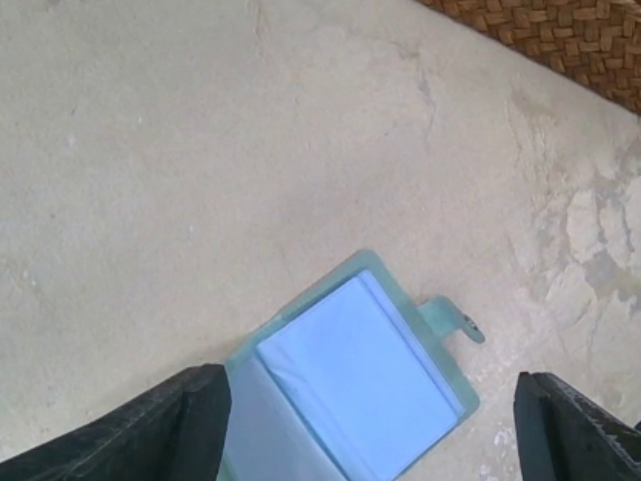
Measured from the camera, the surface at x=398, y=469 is 325 millimeters away.
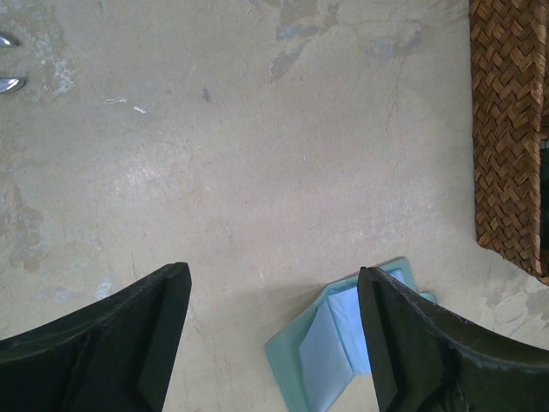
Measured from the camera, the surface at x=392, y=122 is 302 millimeters away.
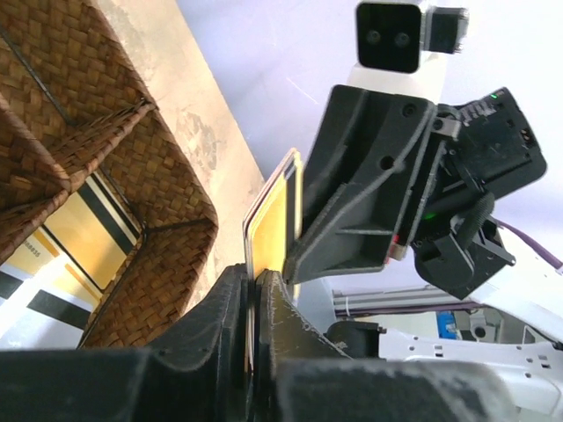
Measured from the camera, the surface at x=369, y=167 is 200 millimeters away.
